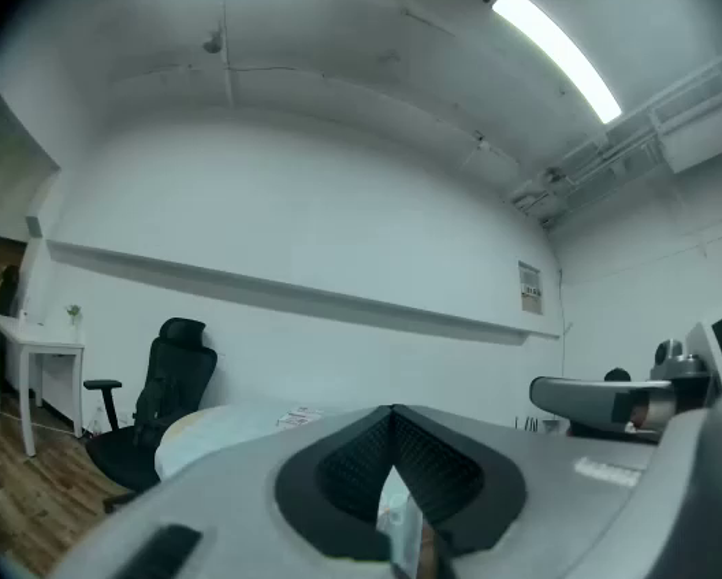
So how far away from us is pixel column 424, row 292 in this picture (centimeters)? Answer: Roughly 142.8 centimeters.
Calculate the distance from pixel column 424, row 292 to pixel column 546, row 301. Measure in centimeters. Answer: Roughly 167.2 centimeters.
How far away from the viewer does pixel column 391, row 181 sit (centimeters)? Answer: Roughly 162.0 centimeters.
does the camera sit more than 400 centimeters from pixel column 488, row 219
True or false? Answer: False.
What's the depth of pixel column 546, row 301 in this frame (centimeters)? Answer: Roughly 180.8 centimeters.
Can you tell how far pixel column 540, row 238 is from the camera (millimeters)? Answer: Roughly 2073 millimeters.
